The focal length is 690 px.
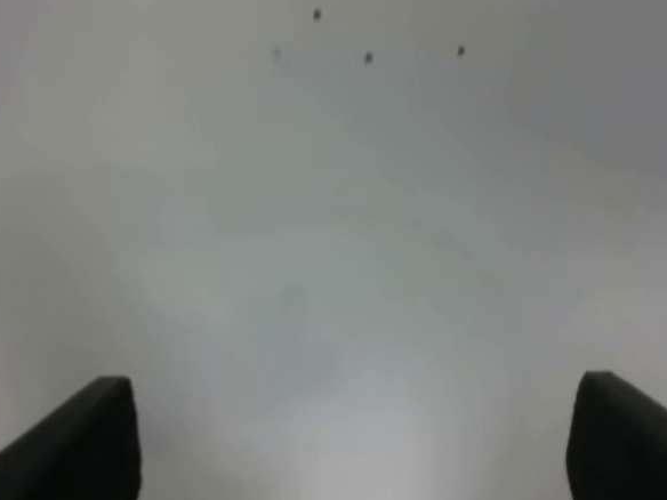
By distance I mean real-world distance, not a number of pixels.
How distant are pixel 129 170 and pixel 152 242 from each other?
0.089ft

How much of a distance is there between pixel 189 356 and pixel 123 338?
0.98 inches

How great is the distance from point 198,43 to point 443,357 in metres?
0.144

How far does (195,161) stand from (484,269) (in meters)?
0.110

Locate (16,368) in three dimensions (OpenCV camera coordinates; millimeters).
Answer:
(-119, 44, 263)

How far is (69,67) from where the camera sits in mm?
217

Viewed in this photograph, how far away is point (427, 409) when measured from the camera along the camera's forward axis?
0.274 metres

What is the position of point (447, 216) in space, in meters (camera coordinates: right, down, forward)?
(0.040, -0.012, 0.246)

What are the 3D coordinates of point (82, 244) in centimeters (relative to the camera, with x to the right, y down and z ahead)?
(-8.8, -0.2, 24.4)

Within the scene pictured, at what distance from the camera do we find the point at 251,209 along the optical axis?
0.241 metres

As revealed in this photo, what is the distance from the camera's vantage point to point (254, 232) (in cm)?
24.4

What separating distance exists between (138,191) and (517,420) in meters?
0.168

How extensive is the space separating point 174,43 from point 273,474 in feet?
0.556

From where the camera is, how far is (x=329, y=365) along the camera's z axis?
0.874 feet

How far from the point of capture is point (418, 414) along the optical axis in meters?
0.274

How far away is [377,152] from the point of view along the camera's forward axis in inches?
9.24

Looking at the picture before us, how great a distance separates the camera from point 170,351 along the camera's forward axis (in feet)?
0.860

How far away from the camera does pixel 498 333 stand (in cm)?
26.4
